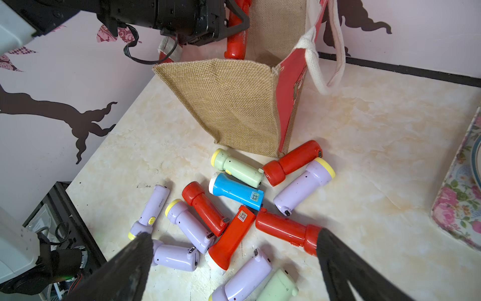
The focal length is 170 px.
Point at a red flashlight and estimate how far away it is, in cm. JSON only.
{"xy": [308, 152], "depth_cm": 33.9}
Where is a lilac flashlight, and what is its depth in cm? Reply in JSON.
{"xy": [319, 173], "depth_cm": 31.1}
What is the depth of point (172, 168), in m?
0.47
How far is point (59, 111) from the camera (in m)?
0.53
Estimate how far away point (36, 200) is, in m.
0.57
